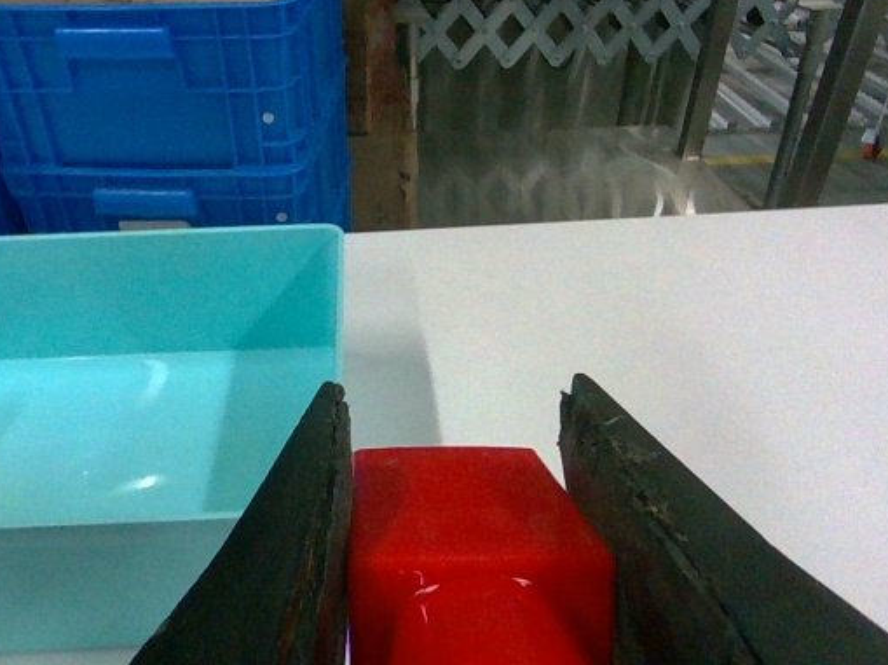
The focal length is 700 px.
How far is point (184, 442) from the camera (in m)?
0.44
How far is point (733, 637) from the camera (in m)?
0.06
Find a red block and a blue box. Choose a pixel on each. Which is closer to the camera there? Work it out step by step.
Red block: pixel (480, 564), depth: about 7.8 cm
Blue box: pixel (189, 84), depth: about 64.8 cm
Compare the depths: 7.8 < 64.8
Closer to the camera: red block
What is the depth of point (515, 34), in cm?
156.4
